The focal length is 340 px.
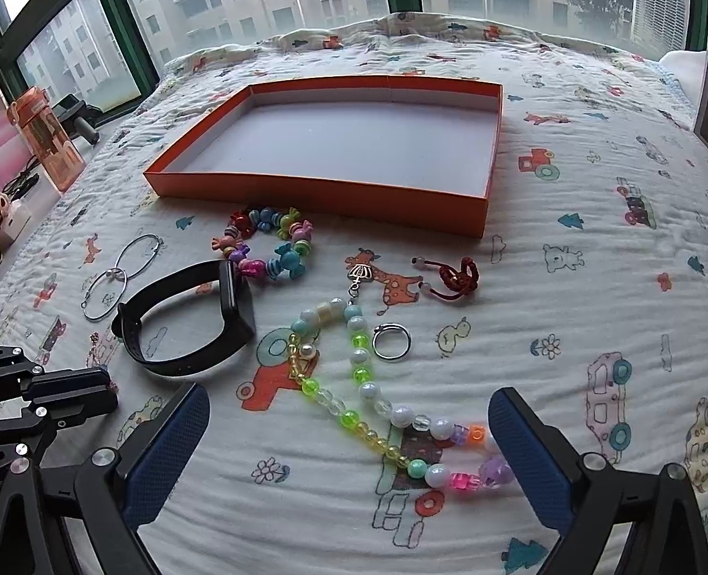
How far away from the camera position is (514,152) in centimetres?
24.0

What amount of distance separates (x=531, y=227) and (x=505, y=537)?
171 mm

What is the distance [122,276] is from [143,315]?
0.197 feet

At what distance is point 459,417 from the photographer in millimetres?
134

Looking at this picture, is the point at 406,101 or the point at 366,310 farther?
the point at 406,101

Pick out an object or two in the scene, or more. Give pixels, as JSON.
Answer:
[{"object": "pastel green-and-white bead strand", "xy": [363, 389]}]

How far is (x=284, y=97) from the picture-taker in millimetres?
363

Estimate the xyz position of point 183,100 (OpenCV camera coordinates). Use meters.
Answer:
(-0.302, -0.333, 0.488)

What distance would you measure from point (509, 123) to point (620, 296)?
7.84 inches

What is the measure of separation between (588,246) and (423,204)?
10.8cm

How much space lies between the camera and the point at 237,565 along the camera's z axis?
0.334ft

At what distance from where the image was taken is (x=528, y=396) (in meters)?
0.13

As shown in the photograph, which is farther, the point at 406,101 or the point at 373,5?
the point at 373,5

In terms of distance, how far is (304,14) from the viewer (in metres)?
0.49

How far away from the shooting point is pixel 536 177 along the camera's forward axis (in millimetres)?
218

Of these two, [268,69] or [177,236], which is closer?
[177,236]

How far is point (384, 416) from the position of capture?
139 mm

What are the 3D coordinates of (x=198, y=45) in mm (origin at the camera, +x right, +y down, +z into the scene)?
(-339, -531, 555)
